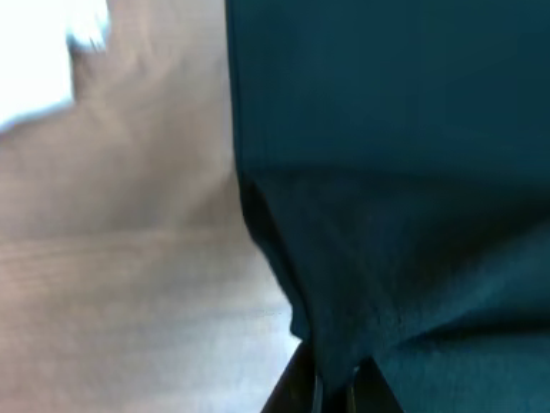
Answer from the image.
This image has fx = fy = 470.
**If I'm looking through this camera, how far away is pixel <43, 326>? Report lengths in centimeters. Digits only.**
37.3

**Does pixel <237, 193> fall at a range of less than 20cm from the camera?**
no

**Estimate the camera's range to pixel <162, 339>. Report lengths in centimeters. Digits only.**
37.6

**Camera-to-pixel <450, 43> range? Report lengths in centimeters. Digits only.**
34.1

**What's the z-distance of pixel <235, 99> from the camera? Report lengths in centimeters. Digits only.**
34.1

